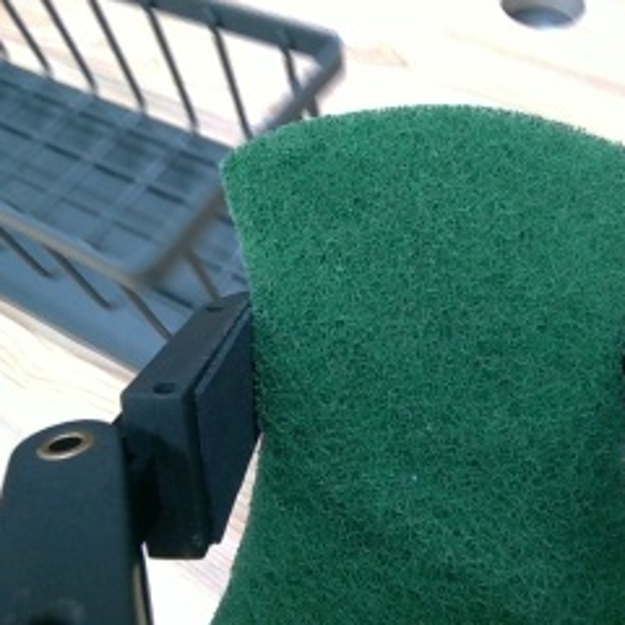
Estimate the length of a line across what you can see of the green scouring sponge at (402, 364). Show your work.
Real span ≈ 5.4 cm
Edge pixels: (258, 363), (620, 366)
Span in pixels = √((620 - 258)² + (366 - 363)²) = 362 px
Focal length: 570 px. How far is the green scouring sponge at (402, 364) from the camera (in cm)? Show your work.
Depth = focal length × real span / span in pixels = 570 × 5.4 / 362 = 8.5 cm
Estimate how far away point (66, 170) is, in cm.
23.9
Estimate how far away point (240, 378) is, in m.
0.08
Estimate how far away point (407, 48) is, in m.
0.32
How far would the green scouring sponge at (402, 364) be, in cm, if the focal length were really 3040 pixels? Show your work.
Depth = focal length × real span / span in pixels = 3040 × 5.4 / 362 = 45.3 cm
